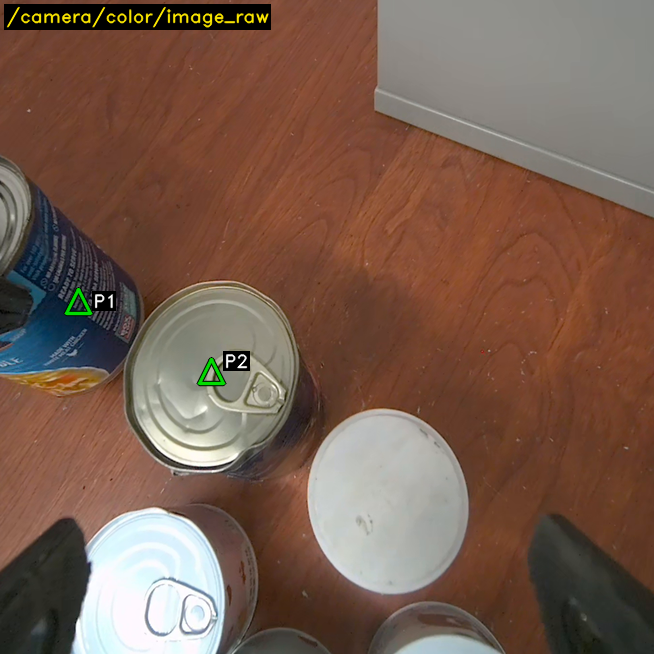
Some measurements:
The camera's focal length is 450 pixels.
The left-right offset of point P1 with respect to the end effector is 11.2 centimeters left.
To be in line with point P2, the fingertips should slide 3.6 centimeters left.
